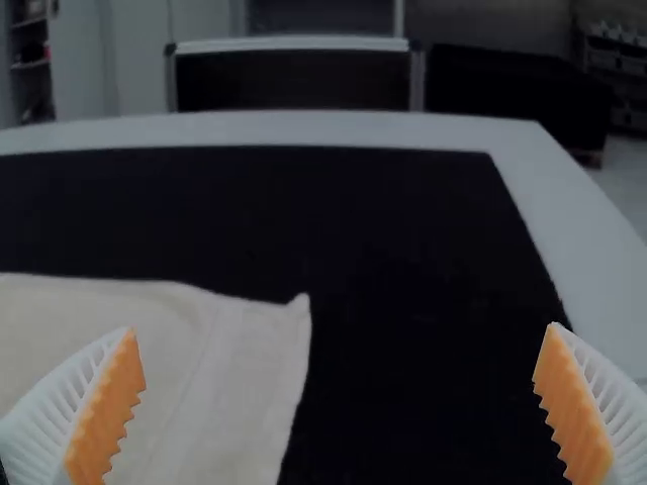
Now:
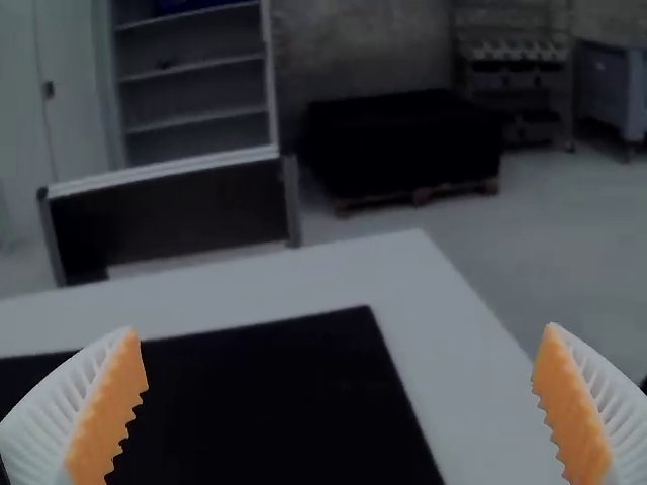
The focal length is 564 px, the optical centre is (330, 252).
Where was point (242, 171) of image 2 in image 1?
[370, 56]
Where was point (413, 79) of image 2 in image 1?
[534, 42]
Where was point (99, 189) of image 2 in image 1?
[227, 51]
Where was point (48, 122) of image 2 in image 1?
[171, 15]
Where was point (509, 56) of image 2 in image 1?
[622, 38]
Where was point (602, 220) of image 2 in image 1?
out of view
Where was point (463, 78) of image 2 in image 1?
[580, 51]
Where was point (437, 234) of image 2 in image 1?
hidden
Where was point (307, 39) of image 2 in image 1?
out of view
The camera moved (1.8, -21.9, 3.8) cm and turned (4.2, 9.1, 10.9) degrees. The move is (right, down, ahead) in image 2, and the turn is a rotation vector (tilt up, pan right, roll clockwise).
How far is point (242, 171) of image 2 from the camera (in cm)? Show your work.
Same point in image 1: (370, 56)
Lens distortion: too large to triangulate
Depth ~ 153.9 cm
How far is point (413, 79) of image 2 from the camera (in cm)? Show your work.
Same point in image 1: (534, 42)
Lens distortion: too large to triangulate
Depth ~ 382.5 cm
